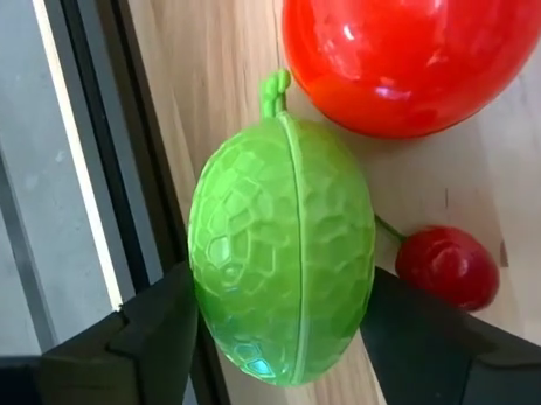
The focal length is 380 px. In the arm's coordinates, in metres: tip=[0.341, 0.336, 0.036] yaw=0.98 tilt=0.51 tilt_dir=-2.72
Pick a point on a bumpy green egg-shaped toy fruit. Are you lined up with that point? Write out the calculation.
Bumpy green egg-shaped toy fruit: pixel (281, 217)
Where the gripper would land: (276, 280)
Offset right in the image ≈ 0.010 m
Offset up in the image ≈ 0.021 m
Image right, in the arm's axes = (cos(yaw), sin(yaw)) = (cos(0.98), sin(0.98)) = (0.557, 0.830)
Image up, in the arm's axes = (-sin(yaw), cos(yaw)) = (-0.830, 0.557)
Move = offset right · image right + offset up · image up = 0.010 · (0.557, 0.830) + 0.021 · (-0.830, 0.557) = (-0.012, 0.020) m
New position = tip + move = (0.341, 0.336) + (-0.012, 0.020) = (0.329, 0.356) m
Length of the move = √((-0.012)² + 0.020²) = 0.023 m
Lined up (within 0.02 m)? 0.023 ≥ 0.02, so no
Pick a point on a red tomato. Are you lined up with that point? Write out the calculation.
Red tomato: pixel (403, 63)
Where the gripper would land: (276, 280)
Offset right in the image ≈ 0.033 m
Offset up in the image ≈ 0.051 m
Image right, in the arm's axes = (cos(yaw), sin(yaw)) = (cos(0.98), sin(0.98)) = (0.557, 0.830)
Image up, in the arm's axes = (-sin(yaw), cos(yaw)) = (-0.830, 0.557)
Move = offset right · image right + offset up · image up = 0.033 · (0.557, 0.830) + 0.051 · (-0.830, 0.557) = (-0.024, 0.056) m
New position = tip + move = (0.341, 0.336) + (-0.024, 0.056) = (0.317, 0.392) m
Length of the move = √((-0.024)² + 0.056²) = 0.061 m
Lined up (within 0.02 m)? 0.061 ≥ 0.02, so no
